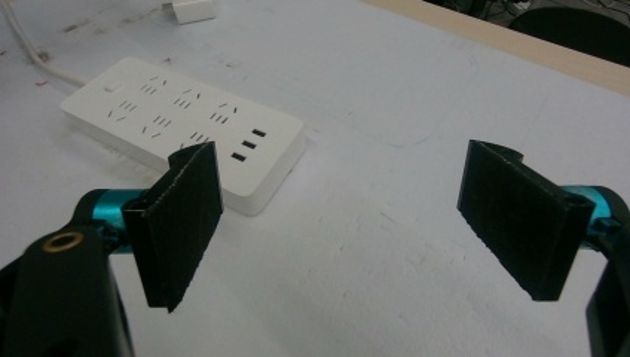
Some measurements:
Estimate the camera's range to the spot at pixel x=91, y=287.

2.1 inches.

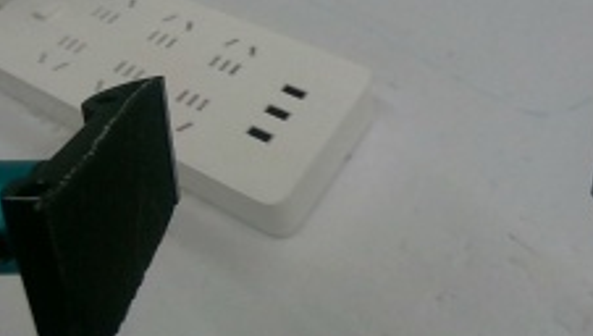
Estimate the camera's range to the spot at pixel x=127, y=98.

3.9 inches.

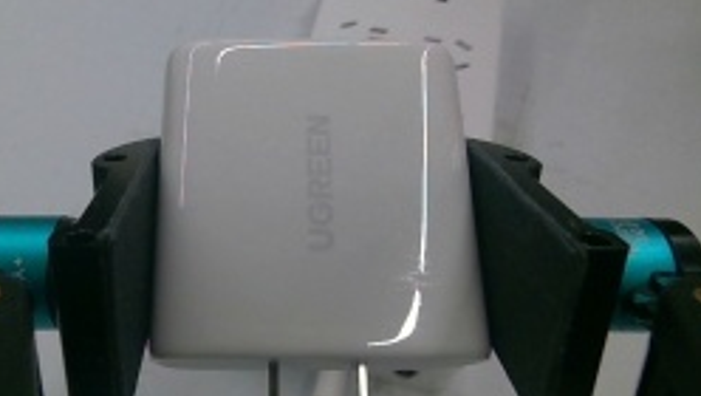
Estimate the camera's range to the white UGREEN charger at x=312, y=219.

3.1 inches.

